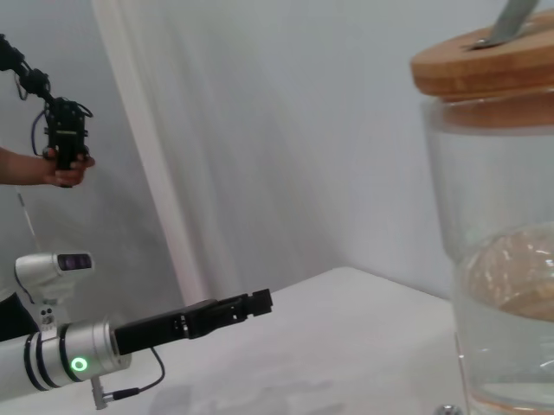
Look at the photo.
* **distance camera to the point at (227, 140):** 1190mm
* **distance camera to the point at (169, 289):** 1772mm
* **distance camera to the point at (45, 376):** 445mm
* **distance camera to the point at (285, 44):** 905mm
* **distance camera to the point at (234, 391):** 663mm
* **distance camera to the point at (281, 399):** 625mm
